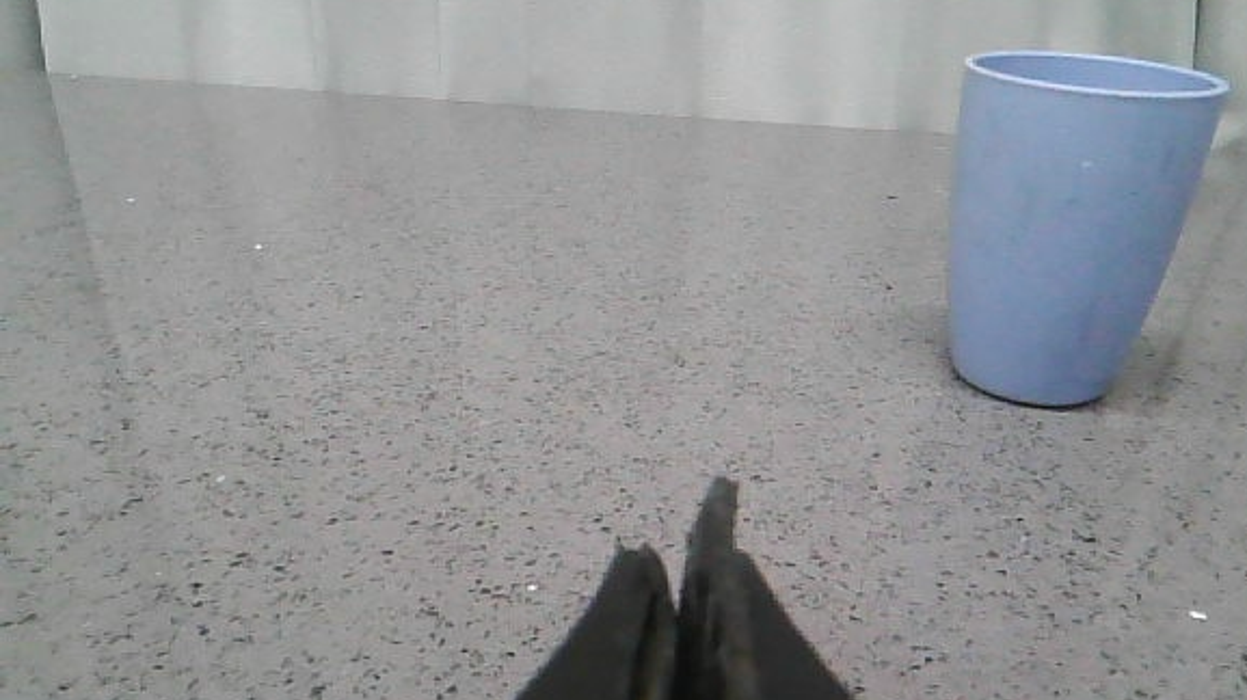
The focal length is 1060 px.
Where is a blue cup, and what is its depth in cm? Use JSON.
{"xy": [1081, 230], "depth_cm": 32.0}
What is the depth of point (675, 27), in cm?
74.5
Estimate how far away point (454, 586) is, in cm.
25.3
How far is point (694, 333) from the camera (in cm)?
40.2
